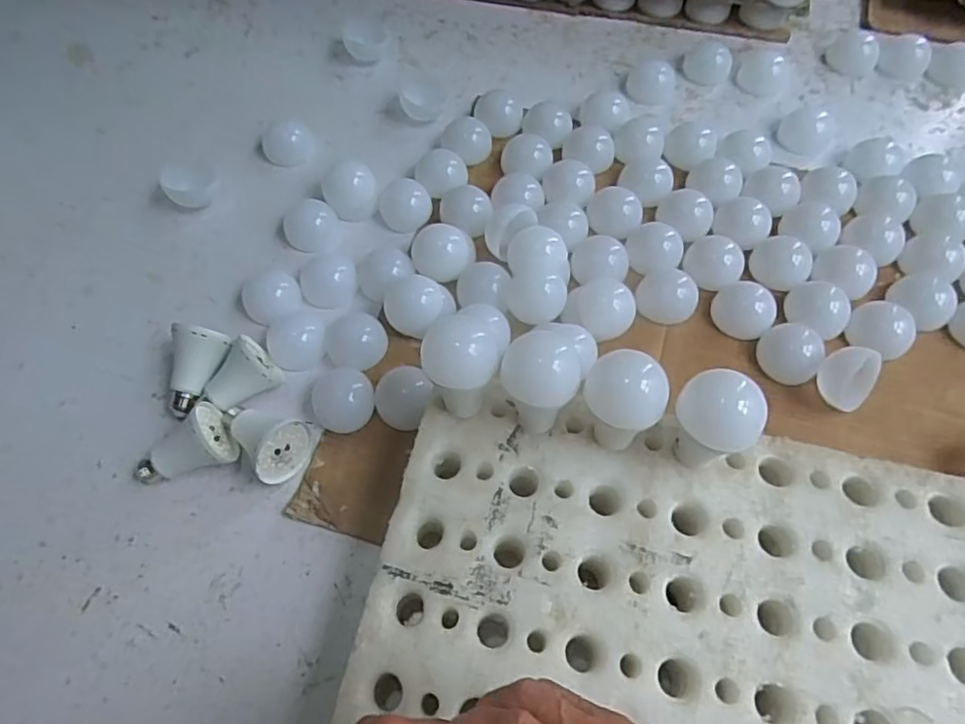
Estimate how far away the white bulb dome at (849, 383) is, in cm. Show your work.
Edge pixels: (816, 377), (879, 377)
True span: about 6.5 cm
Span in pixels = 879 - 816 = 63 px
Focal length: about 620 px
Depth = focal length * true span / span in pixels = 620 * 6.5 / 63 = 64.0 cm
